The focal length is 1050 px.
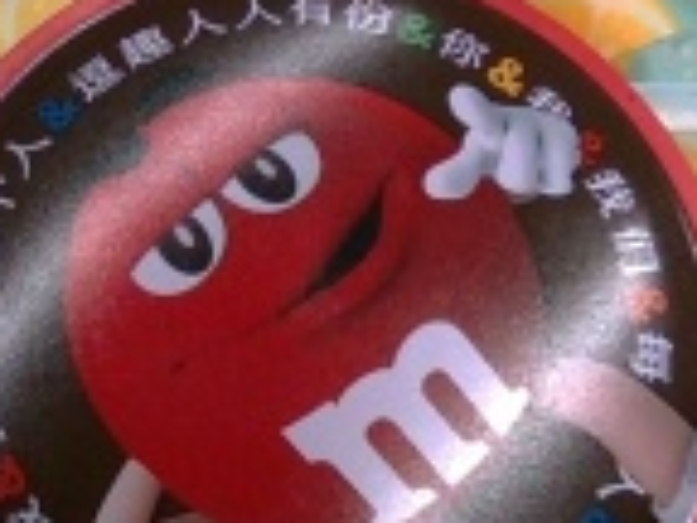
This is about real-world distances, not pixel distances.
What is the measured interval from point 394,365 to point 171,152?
0.02 metres

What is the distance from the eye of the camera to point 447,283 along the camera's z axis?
7.9 cm

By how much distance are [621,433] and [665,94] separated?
0.12m

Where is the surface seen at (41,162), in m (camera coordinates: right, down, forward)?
(-0.023, -0.007, 0.077)

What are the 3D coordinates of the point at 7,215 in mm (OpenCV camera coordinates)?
(-26, -3, 76)

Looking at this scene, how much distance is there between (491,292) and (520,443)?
0.01 meters

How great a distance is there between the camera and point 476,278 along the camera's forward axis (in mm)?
80

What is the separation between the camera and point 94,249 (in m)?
0.08

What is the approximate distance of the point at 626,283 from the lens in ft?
0.27

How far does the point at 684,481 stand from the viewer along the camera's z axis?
8.0 cm

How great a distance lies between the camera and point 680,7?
187mm

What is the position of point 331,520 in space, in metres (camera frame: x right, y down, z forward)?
(-0.001, 0.018, 0.075)

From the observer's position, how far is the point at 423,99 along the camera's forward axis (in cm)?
8.2

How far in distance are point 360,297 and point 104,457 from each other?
0.072 feet

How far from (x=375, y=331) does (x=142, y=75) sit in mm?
26

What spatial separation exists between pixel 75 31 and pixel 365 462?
39 millimetres

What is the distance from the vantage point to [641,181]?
83 mm

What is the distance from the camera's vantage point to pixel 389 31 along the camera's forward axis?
0.270 ft
